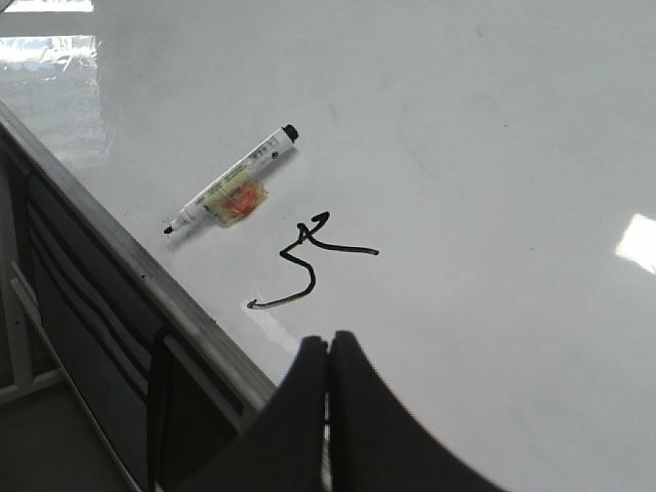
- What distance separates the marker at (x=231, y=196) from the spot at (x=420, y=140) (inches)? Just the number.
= 6.0
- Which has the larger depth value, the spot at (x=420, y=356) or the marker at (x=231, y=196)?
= marker at (x=231, y=196)
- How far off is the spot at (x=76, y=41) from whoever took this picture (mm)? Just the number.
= 629
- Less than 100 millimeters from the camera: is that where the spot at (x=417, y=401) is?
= nope
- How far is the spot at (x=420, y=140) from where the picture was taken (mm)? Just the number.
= 367
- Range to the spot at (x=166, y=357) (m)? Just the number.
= 0.432
